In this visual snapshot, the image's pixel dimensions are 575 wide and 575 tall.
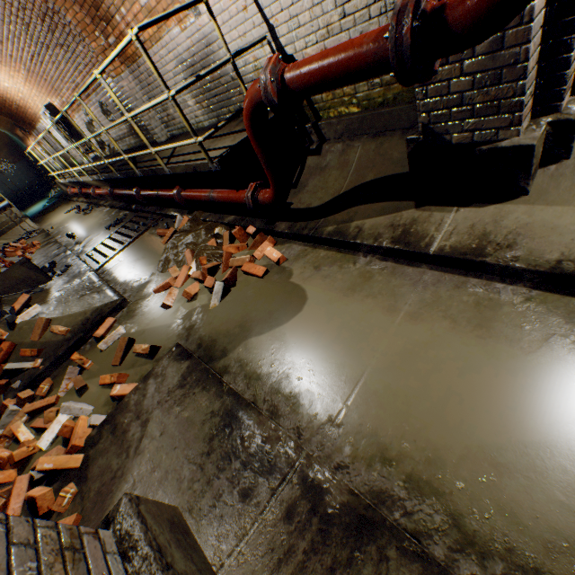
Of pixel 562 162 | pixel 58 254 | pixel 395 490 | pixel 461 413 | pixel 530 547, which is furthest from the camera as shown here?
pixel 58 254

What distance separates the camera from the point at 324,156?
363 cm

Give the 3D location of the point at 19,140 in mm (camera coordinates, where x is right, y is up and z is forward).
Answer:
(-16776, 9189, 17984)

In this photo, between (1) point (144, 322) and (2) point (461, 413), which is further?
(1) point (144, 322)

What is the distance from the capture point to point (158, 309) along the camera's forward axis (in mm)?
3531

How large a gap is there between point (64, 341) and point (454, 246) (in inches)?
176

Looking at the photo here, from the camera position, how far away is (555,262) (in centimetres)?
176

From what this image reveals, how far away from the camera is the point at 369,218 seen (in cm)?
280

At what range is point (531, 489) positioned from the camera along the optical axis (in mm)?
1246

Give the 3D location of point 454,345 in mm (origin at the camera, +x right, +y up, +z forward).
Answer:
(1040, -362, 1794)

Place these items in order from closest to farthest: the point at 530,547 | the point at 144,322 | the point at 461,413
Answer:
the point at 530,547 → the point at 461,413 → the point at 144,322

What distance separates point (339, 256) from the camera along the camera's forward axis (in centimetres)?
283

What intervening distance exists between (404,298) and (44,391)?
12.7 feet

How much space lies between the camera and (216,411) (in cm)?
201

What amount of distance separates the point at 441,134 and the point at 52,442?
4.33 metres

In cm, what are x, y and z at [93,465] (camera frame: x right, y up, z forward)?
(-142, -131, 211)

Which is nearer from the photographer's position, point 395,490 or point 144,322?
point 395,490

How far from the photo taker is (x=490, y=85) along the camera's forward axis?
74.2 inches

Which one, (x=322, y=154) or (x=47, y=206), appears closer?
(x=322, y=154)

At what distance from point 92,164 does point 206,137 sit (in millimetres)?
5071

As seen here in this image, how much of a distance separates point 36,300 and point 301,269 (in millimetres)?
4659

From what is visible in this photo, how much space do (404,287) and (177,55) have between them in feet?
16.1

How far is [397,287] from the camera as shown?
2275mm
